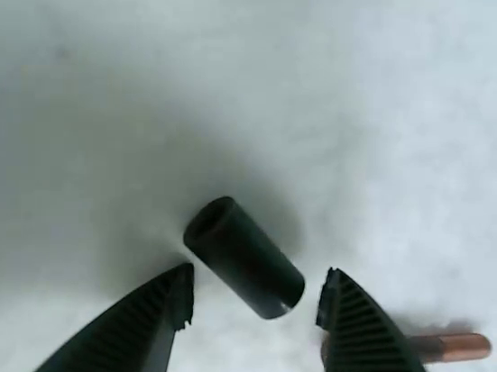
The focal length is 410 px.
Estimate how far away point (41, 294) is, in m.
0.12
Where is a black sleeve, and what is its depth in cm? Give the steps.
Location: (243, 256)
Endpoints: (198, 212), (293, 307)
Size in pixels = √((293 − 198)² + (307 − 212)²) = 134 px
Physical size ≈ 4.3 cm
Distance = focal length × physical size / size in pixels = 410 × 4.3 / 134 = 13.2 cm
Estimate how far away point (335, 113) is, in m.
0.14
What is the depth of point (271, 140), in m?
0.13
